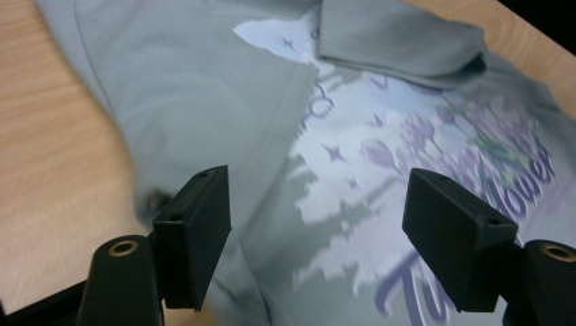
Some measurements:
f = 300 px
**Question:** How much farther than pixel (409, 200) is pixel (405, 103) from the camera?
A: 5 inches B: 7 inches C: 13 inches D: 9 inches
**Answer:** A

**Question:** How much farther than the shirt at (205, 102) is pixel (268, 71) from the camera?
**Answer:** 1 inch.

**Question:** How much farther than pixel (450, 241) is pixel (552, 118) from the camera?
A: 3 inches B: 7 inches
**Answer:** B

